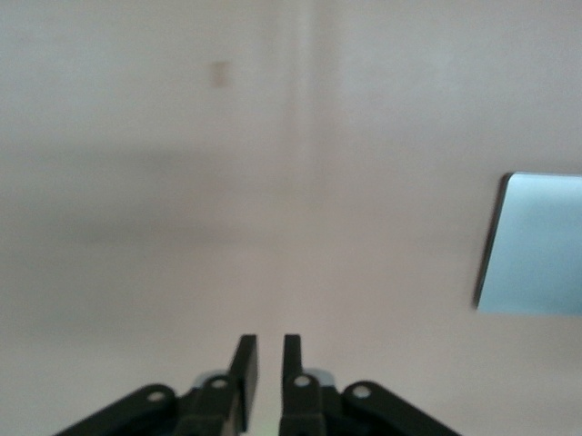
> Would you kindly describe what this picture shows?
A black gripper reaches in from the bottom edge over a pale, blurry surface, with a flat, light-blue object with a dark edge partly visible on the right.
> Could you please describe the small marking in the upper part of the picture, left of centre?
It is a faint, tan, roughly square patch.
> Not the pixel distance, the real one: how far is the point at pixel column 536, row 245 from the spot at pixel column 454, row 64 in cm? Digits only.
28.1
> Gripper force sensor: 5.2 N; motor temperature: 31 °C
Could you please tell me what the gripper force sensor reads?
5.2 N
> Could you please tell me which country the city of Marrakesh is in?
Morocco
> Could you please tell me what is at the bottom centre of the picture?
A black two-fingered gripper
